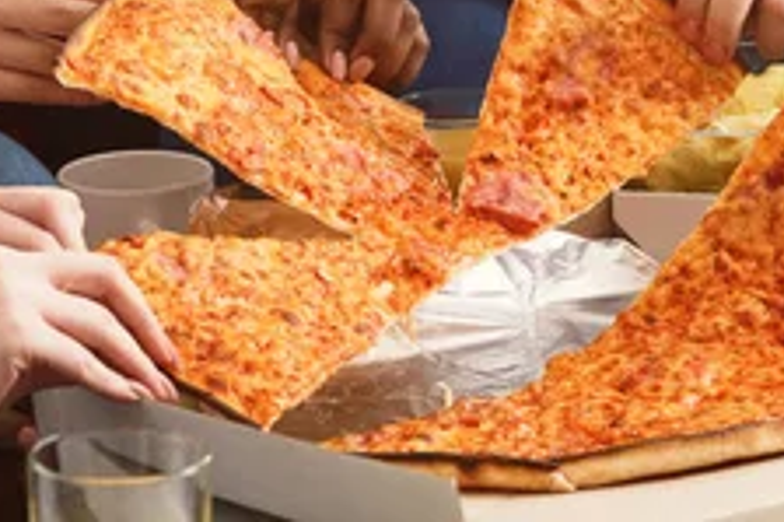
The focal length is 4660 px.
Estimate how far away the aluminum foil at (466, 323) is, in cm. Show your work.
Edge pixels: (320, 442), (621, 238)
Physical size ~ 17.8 cm
Apparent size = sqrt((621 - 320)**2 + (442 - 238)**2) = 364 px
Depth = focal length * physical size / apparent size = 4660 * 17.8 / 364 = 227.9 cm
